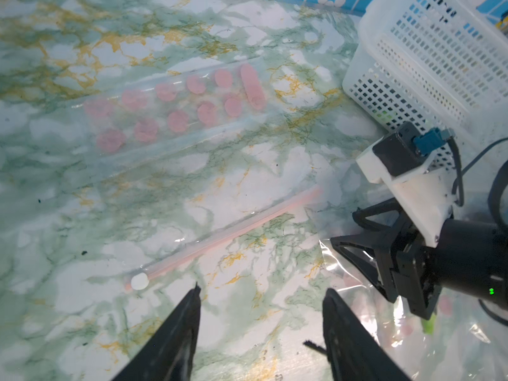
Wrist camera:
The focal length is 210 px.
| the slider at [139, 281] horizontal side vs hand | left |
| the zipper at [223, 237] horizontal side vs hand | left |
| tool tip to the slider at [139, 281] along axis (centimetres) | 10.0 |
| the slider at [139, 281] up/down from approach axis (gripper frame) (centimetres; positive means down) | 11.3 |
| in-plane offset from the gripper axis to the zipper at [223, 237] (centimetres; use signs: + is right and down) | (-4.3, 9.3) |
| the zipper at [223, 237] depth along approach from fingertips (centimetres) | 14.6 |
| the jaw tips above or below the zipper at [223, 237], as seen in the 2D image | below |
